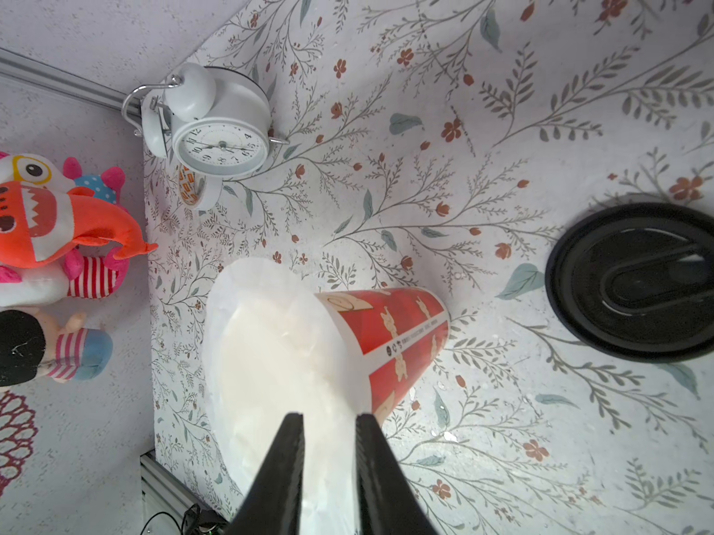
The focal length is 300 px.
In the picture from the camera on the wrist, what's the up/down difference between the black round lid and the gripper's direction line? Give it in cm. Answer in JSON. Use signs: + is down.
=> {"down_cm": -0.4}
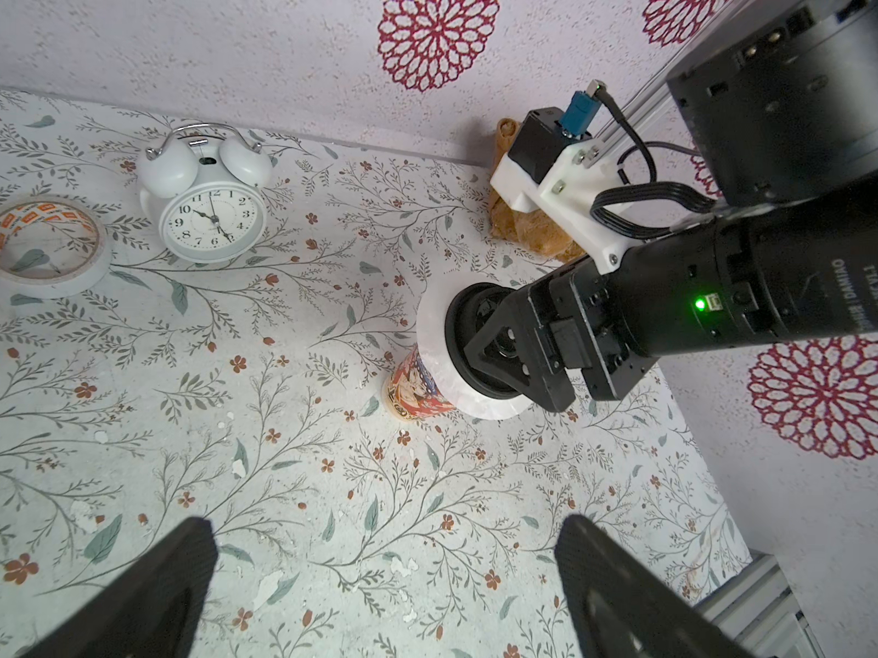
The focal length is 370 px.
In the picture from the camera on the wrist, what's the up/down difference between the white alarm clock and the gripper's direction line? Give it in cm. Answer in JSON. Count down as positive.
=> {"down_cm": -5.4}
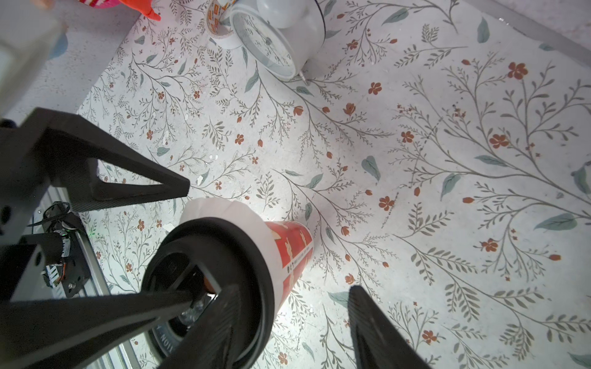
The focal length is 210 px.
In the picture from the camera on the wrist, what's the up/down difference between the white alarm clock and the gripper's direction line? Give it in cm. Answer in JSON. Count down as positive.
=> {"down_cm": -12.4}
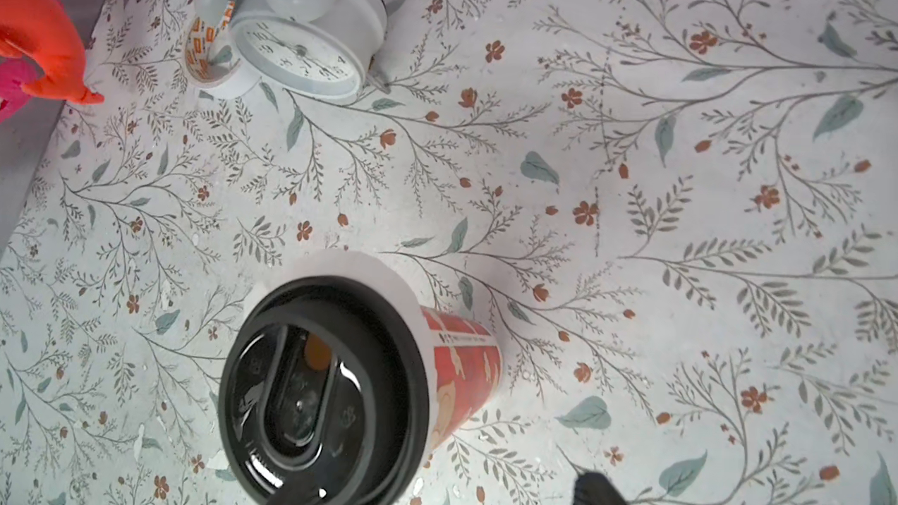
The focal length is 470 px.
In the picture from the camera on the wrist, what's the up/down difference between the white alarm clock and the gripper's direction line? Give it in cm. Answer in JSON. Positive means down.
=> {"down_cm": -6.4}
